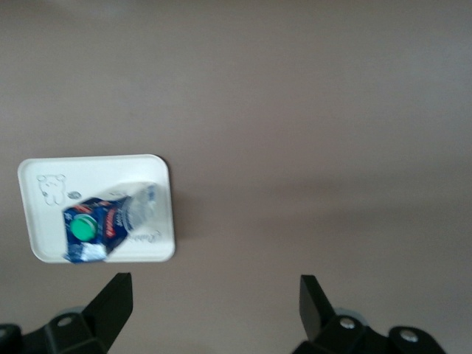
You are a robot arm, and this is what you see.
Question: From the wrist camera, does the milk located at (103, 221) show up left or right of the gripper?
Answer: Left

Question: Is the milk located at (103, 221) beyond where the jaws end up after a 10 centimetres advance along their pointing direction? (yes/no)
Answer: Yes

